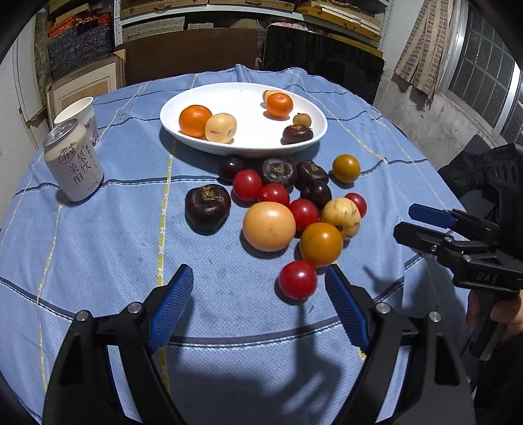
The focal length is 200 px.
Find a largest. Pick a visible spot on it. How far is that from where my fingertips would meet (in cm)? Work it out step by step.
Where the fingertips would meet: pixel (258, 268), depth ≈ 13.1 cm
Largest: pixel (207, 206), depth ≈ 17.0 cm
Ahead = object depth - fingertip depth = 17.0 - 13.1 = 3.9 cm
Right of the fingertips ≈ -4.4 cm
Down from the fingertips ≈ -4.2 cm
Distance = sqrt(ahead^2 + right^2 + down^2) = sqrt(3.9^2 + (-4.4)^2 + (-4.2)^2) = 7.2 cm
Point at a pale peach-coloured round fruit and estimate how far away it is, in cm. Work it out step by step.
Location: (268, 226)
Edges: (242, 227), (295, 227)
Apparent size = 295 - 242 = 53 px
Real size ≈ 4.3 cm
Distance = focal length * real size / apparent size = 200 * 4.3 / 53 = 16.2 cm
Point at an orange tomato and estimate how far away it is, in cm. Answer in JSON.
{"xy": [321, 244], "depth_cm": 15.1}
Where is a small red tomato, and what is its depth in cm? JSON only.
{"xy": [297, 280], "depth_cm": 13.8}
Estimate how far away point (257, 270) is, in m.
0.165
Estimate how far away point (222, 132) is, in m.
0.219
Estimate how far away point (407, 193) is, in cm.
25.7
